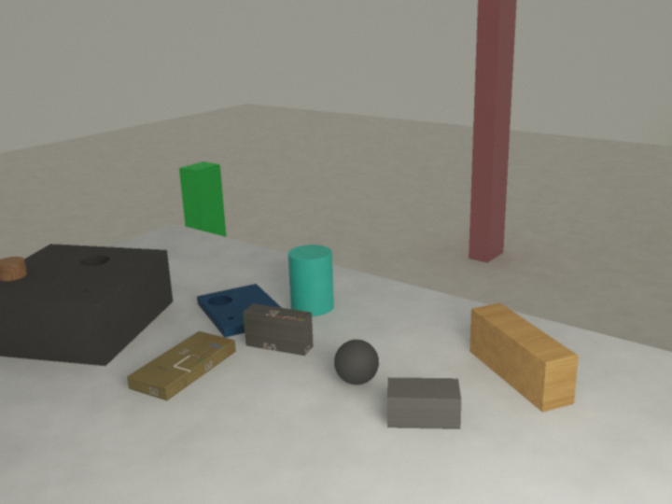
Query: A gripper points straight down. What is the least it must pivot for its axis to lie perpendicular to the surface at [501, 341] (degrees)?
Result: 90
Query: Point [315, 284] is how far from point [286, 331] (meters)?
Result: 0.09
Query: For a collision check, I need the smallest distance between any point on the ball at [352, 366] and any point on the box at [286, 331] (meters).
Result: 0.05
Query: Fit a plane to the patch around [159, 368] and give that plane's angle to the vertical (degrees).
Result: 90
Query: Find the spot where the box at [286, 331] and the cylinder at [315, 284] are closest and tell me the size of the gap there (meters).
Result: 0.07
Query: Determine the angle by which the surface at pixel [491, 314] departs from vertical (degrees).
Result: 90
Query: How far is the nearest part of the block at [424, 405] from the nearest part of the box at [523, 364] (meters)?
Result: 0.06
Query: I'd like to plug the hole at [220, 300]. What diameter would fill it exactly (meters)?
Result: 0.03
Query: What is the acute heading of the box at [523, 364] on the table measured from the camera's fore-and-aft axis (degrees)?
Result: 20
